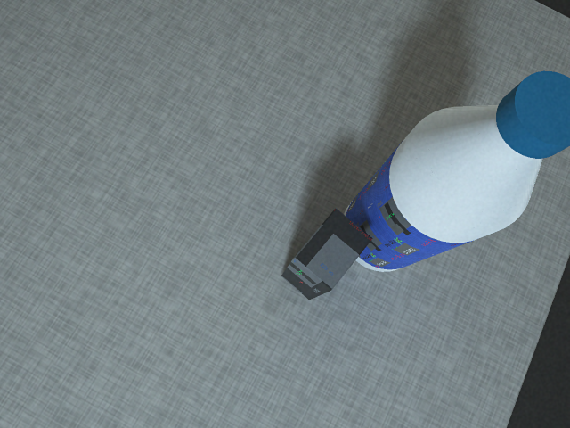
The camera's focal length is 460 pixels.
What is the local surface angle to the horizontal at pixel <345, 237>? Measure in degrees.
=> 0
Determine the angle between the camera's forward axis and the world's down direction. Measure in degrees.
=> 15
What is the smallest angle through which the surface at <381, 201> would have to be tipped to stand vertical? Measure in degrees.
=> 0
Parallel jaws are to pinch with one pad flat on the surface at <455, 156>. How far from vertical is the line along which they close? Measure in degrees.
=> 64
